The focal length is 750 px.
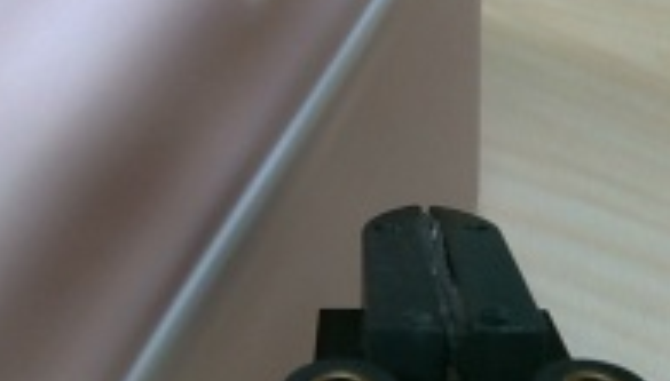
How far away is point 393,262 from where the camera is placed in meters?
0.093

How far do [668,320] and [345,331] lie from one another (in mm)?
146

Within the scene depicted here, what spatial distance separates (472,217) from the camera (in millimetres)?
112

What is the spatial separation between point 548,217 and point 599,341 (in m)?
0.043

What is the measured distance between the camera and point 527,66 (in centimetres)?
26.5

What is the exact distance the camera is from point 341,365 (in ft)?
0.249

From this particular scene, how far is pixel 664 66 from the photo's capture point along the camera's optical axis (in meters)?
0.254

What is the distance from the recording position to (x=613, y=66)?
0.258 m

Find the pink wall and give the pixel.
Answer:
(389, 104)

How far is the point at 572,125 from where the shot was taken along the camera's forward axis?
24.7 centimetres

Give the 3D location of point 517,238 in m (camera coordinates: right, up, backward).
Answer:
(0.056, -0.015, -0.227)

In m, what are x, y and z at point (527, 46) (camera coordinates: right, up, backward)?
(0.070, 0.052, -0.271)

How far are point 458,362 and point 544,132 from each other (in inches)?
7.24

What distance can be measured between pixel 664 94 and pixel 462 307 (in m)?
0.198

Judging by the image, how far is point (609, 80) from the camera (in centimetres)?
25.5
